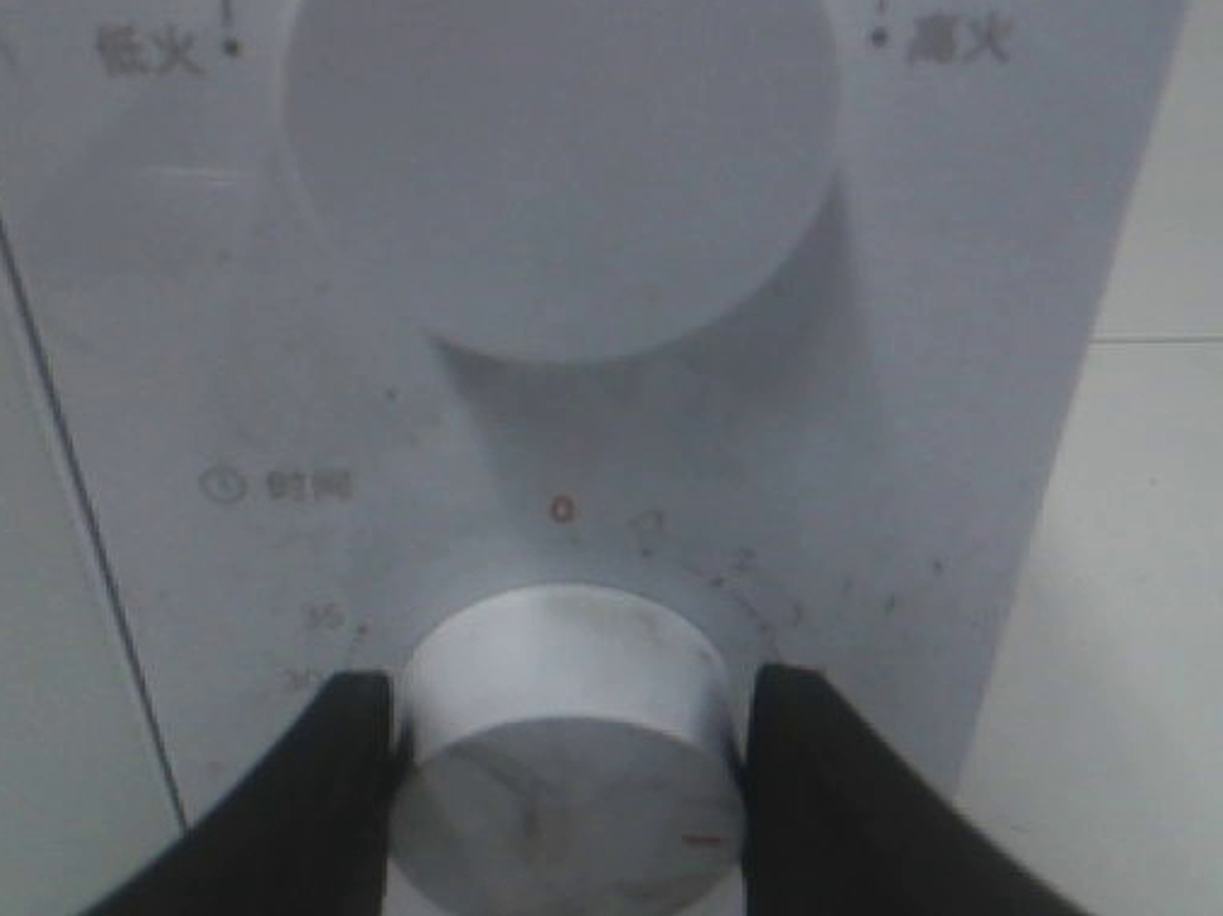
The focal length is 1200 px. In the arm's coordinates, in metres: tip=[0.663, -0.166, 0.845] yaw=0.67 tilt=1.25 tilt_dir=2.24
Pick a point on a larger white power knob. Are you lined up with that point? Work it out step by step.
Larger white power knob: pixel (561, 129)
Spot straight below the gripper: (566, 755)
Gap right in the image ≈ -0.001 m
Gap up in the image ≈ 0.003 m
Image right, in the arm's axes = (cos(yaw), sin(yaw)) = (cos(0.67), sin(0.67)) = (0.784, 0.621)
Image up, in the arm's axes = (-sin(yaw), cos(yaw)) = (-0.621, 0.784)
Move = gap right × image right + gap up × image up = -0.001 × (0.784, 0.621) + 0.003 × (-0.621, 0.784) = (-0.003, 0.002) m
New position = tip + move = (0.663, -0.166) + (-0.003, 0.002) = (0.660, -0.164) m
Length of the move = √((-0.003)² + 0.002²) = 0.004 m
Lined up (within 0.02 m)? 0.004 < 0.02, so yes
